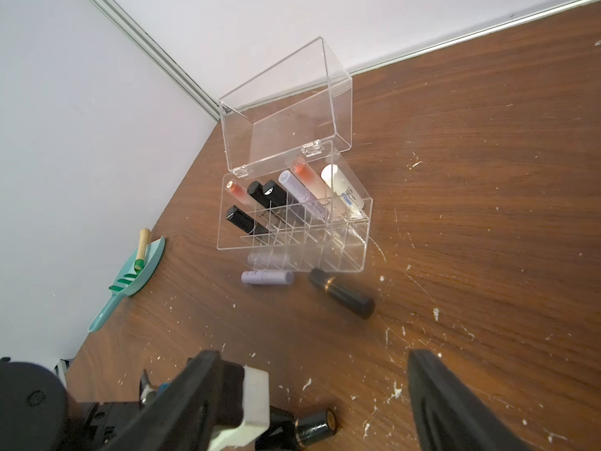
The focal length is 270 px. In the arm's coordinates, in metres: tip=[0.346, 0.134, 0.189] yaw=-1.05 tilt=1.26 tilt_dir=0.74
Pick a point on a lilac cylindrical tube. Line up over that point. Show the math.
Lilac cylindrical tube: at (282, 278)
Where the gripper would land: (431, 420)
Gap right in the picture ≈ -0.135 m
Gap up in the picture ≈ 0.140 m
Picture right, in the arm's axes = (cos(yaw), sin(yaw)) = (cos(-1.05), sin(-1.05)) = (0.498, -0.867)
Picture up, in the arm's axes = (-sin(yaw), cos(yaw)) = (0.867, 0.498)
Move = gap right × picture right + gap up × picture up = -0.135 × (0.498, -0.867) + 0.140 × (0.867, 0.498) = (0.054, 0.187) m
Target = tip + move = (0.346, 0.134) + (0.054, 0.187) = (0.400, 0.321) m
Length of the move = √(0.054² + 0.187²) = 0.195 m
Lined up already (within 0.02 m)? 0.195 ≥ 0.02, so no
